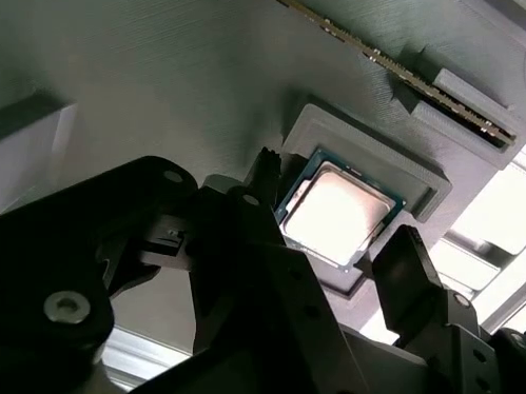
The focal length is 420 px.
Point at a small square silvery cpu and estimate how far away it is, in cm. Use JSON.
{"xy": [333, 211], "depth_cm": 14.6}
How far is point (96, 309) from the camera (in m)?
0.07
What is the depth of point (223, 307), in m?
0.10
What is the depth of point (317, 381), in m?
0.07
